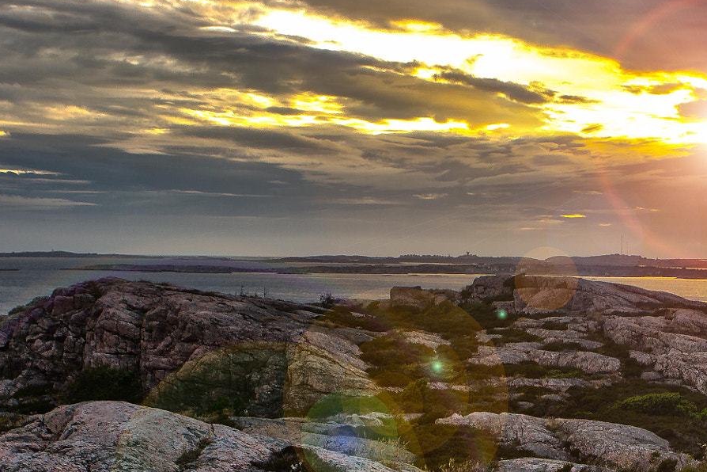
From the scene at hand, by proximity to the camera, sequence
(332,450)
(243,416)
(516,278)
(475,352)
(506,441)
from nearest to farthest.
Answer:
(332,450) < (506,441) < (243,416) < (475,352) < (516,278)

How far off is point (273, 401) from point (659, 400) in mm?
14620

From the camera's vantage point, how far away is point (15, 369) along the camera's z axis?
128ft

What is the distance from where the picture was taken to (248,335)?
36.1 m

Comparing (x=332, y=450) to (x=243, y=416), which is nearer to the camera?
(x=332, y=450)

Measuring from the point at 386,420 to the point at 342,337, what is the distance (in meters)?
16.9

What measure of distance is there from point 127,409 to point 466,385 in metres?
20.4

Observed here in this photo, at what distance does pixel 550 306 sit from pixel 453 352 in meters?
10.5

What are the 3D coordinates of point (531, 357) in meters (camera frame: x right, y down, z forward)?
(9.09, 6.26, 36.98)

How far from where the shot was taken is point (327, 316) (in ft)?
153

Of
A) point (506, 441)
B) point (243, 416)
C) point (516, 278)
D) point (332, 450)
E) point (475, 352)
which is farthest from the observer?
point (516, 278)

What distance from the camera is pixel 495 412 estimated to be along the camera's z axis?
26106mm

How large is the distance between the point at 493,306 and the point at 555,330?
8745 mm

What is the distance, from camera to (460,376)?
115 ft

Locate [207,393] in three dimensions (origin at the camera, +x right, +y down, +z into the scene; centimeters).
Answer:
(-488, 564, 2738)

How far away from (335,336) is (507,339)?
9329 mm

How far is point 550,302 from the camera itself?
155 feet

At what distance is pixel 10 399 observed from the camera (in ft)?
118

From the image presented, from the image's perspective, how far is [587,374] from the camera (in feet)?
110

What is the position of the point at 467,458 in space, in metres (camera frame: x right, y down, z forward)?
(2.80, 5.46, 17.70)

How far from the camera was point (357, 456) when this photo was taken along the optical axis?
14.4 m

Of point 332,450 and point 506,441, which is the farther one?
point 506,441
